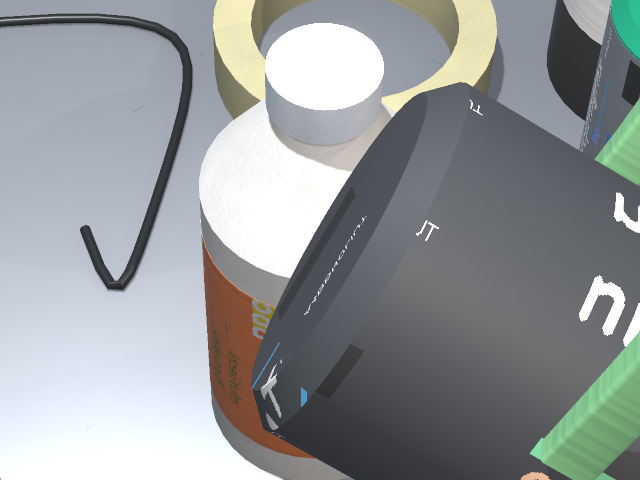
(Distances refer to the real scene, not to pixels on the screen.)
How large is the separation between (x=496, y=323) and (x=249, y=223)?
0.475 ft

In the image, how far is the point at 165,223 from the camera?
1.933 ft

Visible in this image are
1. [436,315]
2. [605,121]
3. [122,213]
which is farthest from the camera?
[122,213]

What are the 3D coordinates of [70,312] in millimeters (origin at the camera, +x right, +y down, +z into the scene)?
(-83, 24, 566)

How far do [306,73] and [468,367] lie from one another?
13.4cm

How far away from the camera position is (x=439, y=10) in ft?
2.098

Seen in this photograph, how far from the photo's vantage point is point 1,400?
0.544 metres

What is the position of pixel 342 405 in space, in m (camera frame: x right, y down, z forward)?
(0.004, 0.031, 0.318)

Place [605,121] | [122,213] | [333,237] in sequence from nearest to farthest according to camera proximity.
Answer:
[333,237] < [605,121] < [122,213]

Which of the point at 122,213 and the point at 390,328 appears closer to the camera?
the point at 390,328

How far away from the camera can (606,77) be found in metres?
0.483

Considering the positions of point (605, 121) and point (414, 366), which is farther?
point (605, 121)

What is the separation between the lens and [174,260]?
1.902 feet

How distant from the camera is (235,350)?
1.598ft

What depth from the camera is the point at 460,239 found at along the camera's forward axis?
0.310 meters

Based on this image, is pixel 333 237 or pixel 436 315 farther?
pixel 333 237

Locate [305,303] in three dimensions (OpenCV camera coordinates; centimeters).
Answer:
(-0.3, 1.3, 34.2)

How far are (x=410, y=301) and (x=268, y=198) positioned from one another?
13.7 cm

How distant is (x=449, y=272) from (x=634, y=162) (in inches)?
3.19

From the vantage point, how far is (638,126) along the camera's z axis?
1.207 ft

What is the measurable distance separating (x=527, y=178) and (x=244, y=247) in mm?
140

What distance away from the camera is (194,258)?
0.580m
